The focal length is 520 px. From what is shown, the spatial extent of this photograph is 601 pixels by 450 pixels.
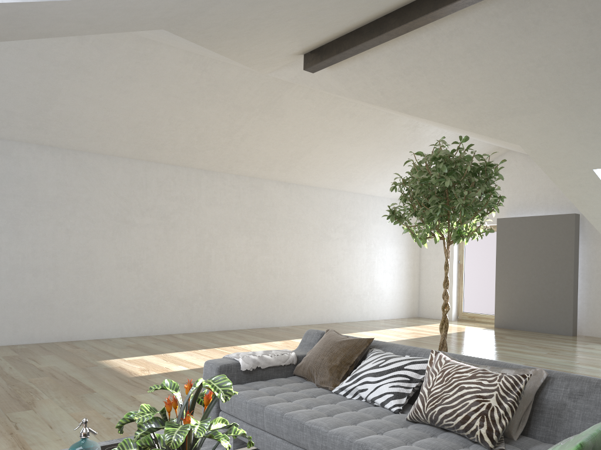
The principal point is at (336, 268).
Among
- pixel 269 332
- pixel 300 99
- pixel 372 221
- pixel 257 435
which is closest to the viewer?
pixel 257 435

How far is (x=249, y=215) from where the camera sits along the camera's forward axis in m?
9.47

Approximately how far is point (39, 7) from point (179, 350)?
4960 millimetres

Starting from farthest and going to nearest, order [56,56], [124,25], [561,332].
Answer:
[561,332]
[56,56]
[124,25]

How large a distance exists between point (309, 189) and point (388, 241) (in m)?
2.49

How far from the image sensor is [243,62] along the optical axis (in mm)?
5604

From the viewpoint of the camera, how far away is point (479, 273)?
38.0ft

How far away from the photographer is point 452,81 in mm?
5870

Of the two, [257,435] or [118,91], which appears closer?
[257,435]

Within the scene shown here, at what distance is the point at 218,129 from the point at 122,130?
134 cm

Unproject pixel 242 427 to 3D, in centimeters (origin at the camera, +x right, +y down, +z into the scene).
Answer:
(-54, 91, 297)

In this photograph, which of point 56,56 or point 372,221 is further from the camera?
point 372,221

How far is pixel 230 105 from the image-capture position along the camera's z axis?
24.1ft

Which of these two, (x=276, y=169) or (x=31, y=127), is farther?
(x=276, y=169)

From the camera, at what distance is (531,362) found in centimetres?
660

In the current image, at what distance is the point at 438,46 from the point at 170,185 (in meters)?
4.95

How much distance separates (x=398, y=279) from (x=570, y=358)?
216 inches

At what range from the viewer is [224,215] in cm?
914

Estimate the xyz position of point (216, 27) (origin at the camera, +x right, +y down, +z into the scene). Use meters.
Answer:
(-0.90, -1.81, 3.90)

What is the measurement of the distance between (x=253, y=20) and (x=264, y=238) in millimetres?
5889

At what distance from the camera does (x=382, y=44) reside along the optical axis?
563 centimetres

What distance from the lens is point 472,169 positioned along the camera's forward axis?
3390mm

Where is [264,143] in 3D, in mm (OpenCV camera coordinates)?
(-1169, -2034, 8510)
